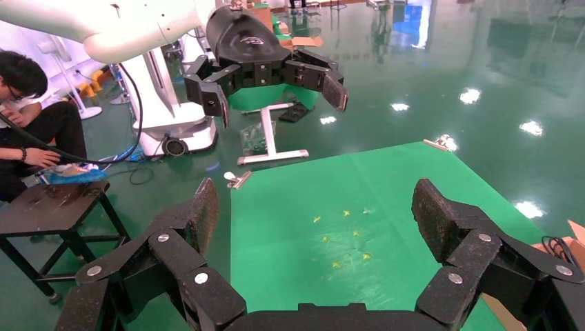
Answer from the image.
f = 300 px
### Which of these two is further from the camera: pixel (418, 50), pixel (350, 18)?
pixel (350, 18)

### Range to pixel (326, 188)? (Unit: m) No need to be exact. Leave out the unit.
0.7

### How far off is pixel (102, 88) from whoever took this picture? (Unit: m) No need to be exact. Leave out the unit.
4.1

